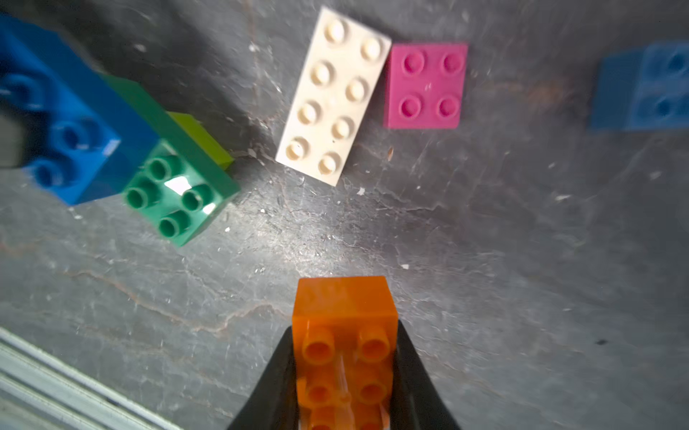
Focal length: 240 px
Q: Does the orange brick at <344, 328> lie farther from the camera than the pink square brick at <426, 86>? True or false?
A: False
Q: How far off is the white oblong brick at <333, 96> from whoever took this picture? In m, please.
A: 0.11 metres
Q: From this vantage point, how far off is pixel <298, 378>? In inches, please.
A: 3 inches
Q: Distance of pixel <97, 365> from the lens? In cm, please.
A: 18 centimetres
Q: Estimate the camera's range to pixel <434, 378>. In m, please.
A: 0.17 metres
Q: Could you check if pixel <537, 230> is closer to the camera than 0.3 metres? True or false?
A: True
